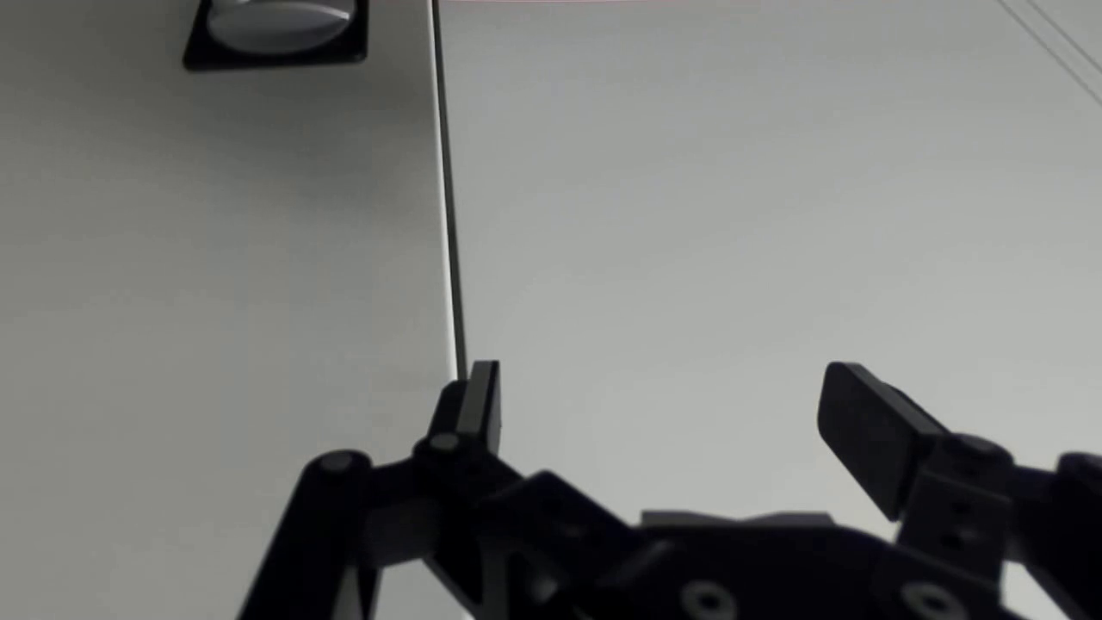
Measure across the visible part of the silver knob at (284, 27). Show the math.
True size ≈ 7.1 cm
Edges: (207, 27), (346, 27)
Apparent size = 346 - 207 = 139 px
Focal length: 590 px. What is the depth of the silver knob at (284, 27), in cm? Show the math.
Distance from the camera = focal length · true size / apparent size = 590 · 7.1 / 139 = 30.1 cm
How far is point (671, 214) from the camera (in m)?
0.357
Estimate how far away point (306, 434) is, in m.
0.225
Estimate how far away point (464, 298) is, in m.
0.301
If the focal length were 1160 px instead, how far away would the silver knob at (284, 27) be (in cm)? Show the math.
Distance from the camera = focal length · true size / apparent size = 1160 · 7.1 / 139 = 59.3 cm
